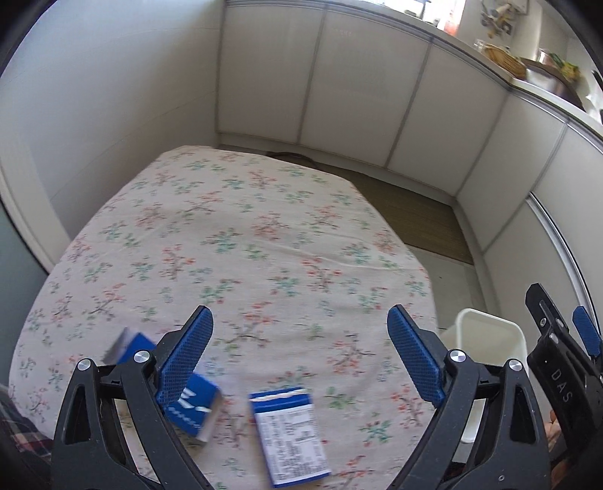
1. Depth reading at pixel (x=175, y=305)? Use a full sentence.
Along the camera's viewing axis, pixel (x=175, y=305) is 0.244 metres out.
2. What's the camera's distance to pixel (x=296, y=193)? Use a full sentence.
Along the camera's viewing axis, pixel (x=296, y=193) is 0.407 metres out.
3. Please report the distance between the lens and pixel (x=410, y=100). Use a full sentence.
The camera sees pixel (x=410, y=100) at a depth of 0.696 metres.
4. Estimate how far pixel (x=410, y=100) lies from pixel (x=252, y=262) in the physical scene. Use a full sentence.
A straight line from pixel (x=252, y=262) to pixel (x=410, y=100) would be 0.858 metres long.
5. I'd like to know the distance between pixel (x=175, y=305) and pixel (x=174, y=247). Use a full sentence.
The 3D distance between pixel (x=175, y=305) and pixel (x=174, y=247) comes to 0.093 metres.
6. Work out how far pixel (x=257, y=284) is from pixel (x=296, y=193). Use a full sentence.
The direct distance between pixel (x=257, y=284) and pixel (x=296, y=193) works out to 0.192 metres.
